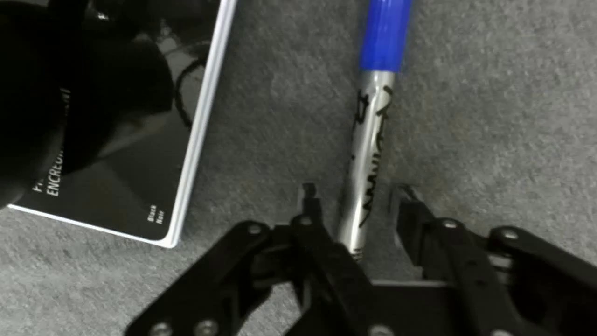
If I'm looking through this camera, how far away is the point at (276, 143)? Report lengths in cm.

Approximately 16.7 centimetres

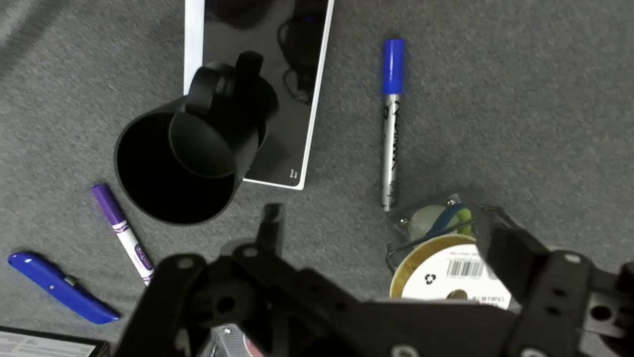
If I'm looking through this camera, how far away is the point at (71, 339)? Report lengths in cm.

Approximately 47.0 centimetres

